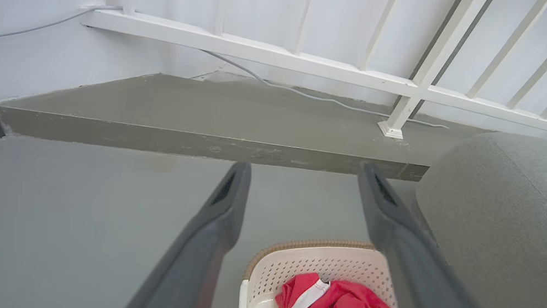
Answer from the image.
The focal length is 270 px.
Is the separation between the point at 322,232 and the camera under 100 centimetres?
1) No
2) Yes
2
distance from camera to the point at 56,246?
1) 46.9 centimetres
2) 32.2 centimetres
1
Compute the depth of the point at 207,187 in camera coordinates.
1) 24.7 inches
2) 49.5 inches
1
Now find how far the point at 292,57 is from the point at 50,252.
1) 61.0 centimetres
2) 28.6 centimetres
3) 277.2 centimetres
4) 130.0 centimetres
1
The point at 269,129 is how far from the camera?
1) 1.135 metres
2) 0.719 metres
2
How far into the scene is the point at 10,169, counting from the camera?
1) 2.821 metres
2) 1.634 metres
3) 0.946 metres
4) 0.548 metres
4
